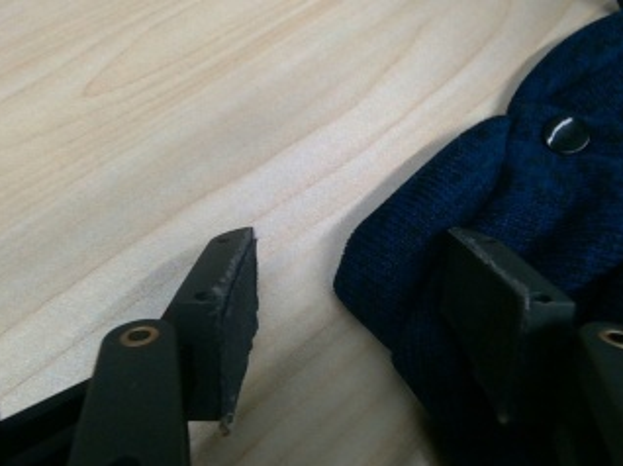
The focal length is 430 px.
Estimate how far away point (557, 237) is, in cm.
9.4
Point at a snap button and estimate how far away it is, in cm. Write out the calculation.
Position in the image: (569, 136)
Edges: (543, 135), (588, 135)
Size in pixels = 588 - 543 = 45 px
True size ≈ 1.1 cm
Depth = focal length · true size / size in pixels = 430 · 1.1 / 45 = 10.5 cm
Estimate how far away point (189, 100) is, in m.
0.13
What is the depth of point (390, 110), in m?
0.14
